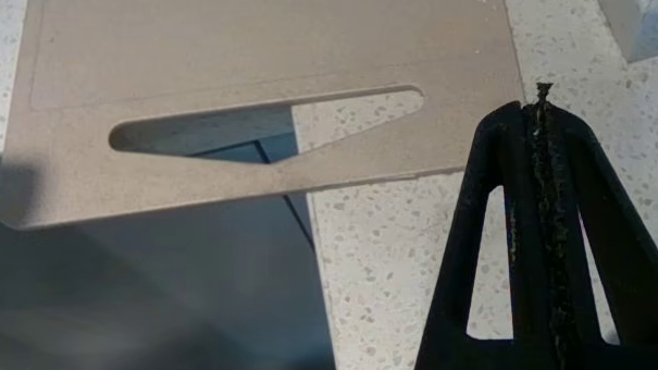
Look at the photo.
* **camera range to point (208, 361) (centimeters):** 81.1
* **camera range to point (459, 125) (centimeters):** 31.9
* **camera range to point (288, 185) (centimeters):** 32.6
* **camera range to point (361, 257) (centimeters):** 30.6
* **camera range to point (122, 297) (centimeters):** 58.4
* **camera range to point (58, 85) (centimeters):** 37.5
